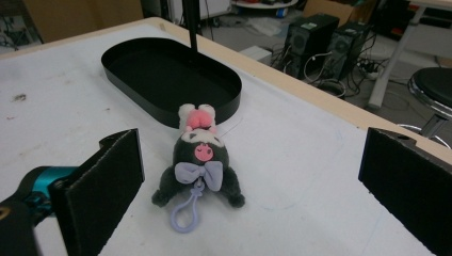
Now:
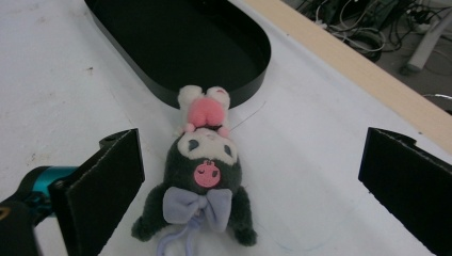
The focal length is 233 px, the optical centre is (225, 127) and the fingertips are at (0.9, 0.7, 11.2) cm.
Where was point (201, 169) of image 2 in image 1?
[199, 149]
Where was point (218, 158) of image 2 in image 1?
[210, 142]
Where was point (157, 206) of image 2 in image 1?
[170, 178]
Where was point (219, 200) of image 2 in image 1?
[213, 167]
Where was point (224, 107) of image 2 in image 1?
[211, 116]
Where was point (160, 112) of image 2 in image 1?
[164, 132]
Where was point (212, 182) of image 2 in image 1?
[208, 157]
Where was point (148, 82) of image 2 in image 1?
[153, 111]
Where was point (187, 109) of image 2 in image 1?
[185, 118]
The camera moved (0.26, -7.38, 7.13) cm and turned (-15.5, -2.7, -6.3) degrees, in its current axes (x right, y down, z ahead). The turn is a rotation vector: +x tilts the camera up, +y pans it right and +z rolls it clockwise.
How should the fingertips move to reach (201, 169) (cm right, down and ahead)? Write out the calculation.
Same point in image 1: (199, 149)
Lens distortion: small
With the camera's turn undone = (199, 149) rotated by (15.5, 2.7, 6.3) degrees = (211, 83)
Shift in y = 83 − 169 = -86 px
Pixels from centre = 83 − 127 = -44 px
Depth = (focal length × move down − pixels from centre × move ahead) ÷ shift = (233 × (-7.38) − (-44) × 7.13) ÷ (-86) = (-1719.54 − (-313.72)) ÷ (-86) = -1405.82 ÷ (-86) = 16.3 cm
Right of the camera = (x − centre x) × depth ÷ focal length = (201 − 225) × 16.3 ÷ 233 = -1.7 cm
Down from the camera = (y − centre y) × depth ÷ focal length = (169 − 127) × 16.3 ÷ 233 = 2.9 cm
Offset = (right, down, depth) − fingertips = (-1.7, 2.9, 16.3) − (0.9, 0.7, 11.2) = (-2.6, 2.2, 5.1) cm
Would closing now pinch that exact spot? no
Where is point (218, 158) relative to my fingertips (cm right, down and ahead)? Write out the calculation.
Same point in image 1: (210, 142)
Lens distortion: small
With the camera's turn undone = (210, 142) rotated by (15.5, 2.7, 6.3) degrees = (223, 77)
Shift in y = 77 − 158 = -81 px
Pixels from centre = 77 − 127 = -50 px
Depth = (focal length × move down − pixels from centre × move ahead) ÷ shift = (233 × (-7.38) − (-50) × 7.13) ÷ (-81) = (-1719.54 − (-356.5)) ÷ (-81) = -1363.04 ÷ (-81) = 16.8 cm
Right of the camera = (x − centre x) × depth ÷ focal length = (218 − 225) × 16.8 ÷ 233 = -0.5 cm
Down from the camera = (y − centre y) × depth ÷ focal length = (158 − 127) × 16.8 ÷ 233 = 2.2 cm
Offset = (right, down, depth) − fingertips = (-0.5, 2.2, 16.8) − (0.9, 0.7, 11.2) = (-1.4, 1.5, 5.6) cm
Would closing now pinch that exact spot? no
